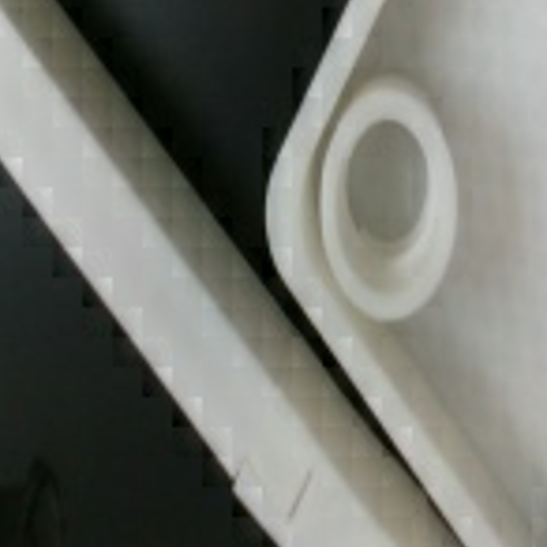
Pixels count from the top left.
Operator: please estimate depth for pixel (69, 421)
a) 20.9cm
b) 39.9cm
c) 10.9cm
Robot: a
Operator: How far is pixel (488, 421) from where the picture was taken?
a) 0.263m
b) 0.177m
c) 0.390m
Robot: b
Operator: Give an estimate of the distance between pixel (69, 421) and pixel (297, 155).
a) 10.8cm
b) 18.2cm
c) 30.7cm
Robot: a
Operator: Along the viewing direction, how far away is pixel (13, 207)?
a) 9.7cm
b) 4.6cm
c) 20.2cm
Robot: c
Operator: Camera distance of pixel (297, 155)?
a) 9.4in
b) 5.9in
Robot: b
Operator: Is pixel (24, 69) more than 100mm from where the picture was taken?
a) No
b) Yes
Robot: b
